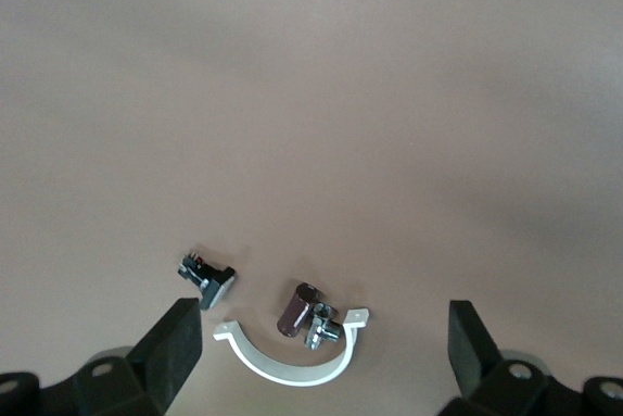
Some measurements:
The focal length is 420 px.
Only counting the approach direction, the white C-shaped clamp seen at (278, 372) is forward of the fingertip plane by 356 millimeters.
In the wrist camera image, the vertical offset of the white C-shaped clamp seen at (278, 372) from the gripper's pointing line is 238 millimeters down.
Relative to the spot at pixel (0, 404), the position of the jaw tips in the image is higher.
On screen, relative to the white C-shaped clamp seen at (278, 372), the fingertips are higher.
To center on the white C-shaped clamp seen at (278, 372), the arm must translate left.
